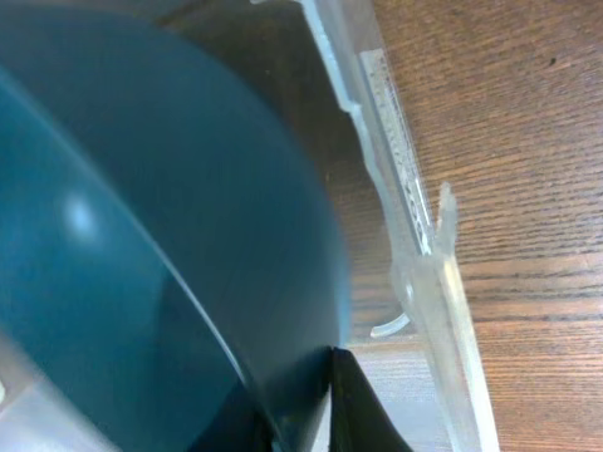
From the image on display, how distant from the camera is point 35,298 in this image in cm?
16.1

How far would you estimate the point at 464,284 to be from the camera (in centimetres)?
16.7

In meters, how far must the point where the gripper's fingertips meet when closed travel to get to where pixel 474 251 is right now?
0.10

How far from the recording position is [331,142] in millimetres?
158

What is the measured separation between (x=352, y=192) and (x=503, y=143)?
0.06m

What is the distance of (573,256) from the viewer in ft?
0.49

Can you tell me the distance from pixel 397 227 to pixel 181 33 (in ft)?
0.38

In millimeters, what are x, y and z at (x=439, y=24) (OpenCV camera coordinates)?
(44, -65, 131)

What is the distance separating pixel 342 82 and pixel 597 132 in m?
0.08

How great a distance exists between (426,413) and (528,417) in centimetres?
4.4

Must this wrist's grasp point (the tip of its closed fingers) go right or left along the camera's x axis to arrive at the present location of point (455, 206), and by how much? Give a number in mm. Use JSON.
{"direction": "right", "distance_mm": 60}

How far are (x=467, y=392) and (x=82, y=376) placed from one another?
167mm

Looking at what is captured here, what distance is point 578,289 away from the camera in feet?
0.50

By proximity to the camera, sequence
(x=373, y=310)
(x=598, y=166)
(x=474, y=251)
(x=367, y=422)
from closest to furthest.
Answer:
(x=367, y=422), (x=598, y=166), (x=474, y=251), (x=373, y=310)

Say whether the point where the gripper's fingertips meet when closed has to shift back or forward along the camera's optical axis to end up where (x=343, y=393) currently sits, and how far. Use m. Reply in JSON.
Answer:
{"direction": "back", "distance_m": 0.022}

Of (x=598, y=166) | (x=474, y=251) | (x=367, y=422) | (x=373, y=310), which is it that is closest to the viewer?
(x=367, y=422)

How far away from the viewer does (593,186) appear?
137 mm

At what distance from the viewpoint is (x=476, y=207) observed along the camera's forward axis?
5.99 inches

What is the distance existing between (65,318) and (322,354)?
127 millimetres

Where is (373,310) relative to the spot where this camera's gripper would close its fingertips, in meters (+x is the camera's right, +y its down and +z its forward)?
(0.035, 0.004, 0.090)

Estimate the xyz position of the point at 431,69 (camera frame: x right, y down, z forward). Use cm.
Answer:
(4.4, -5.3, 13.7)

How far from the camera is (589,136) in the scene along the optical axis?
0.13 m

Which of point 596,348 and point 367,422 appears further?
point 596,348

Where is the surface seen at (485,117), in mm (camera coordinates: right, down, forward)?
(62, -37, 139)

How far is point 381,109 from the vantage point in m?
0.15

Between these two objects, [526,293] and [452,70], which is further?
[526,293]

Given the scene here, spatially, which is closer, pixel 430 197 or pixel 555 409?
pixel 430 197
